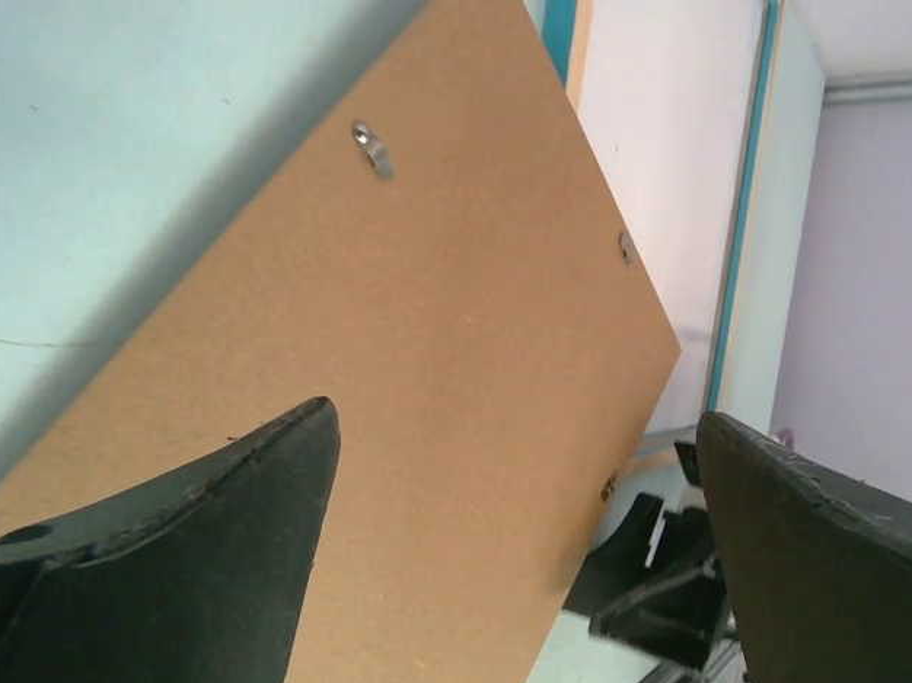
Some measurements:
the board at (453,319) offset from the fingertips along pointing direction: 0.112 m.
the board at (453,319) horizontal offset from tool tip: 0.029 m to the left.
